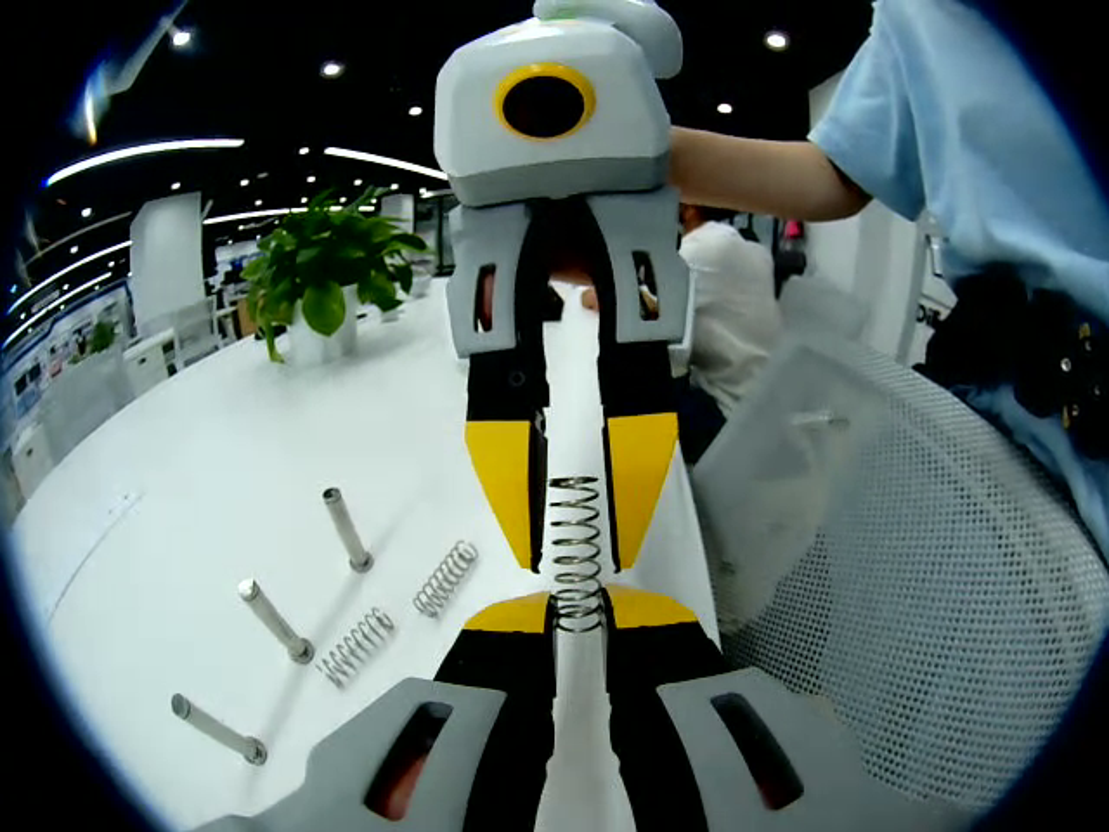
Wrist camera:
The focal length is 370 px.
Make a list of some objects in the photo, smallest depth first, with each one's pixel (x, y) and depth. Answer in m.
1. metal bolt: [359, 559]; 0.192 m
2. green potted plant: [326, 259]; 0.422 m

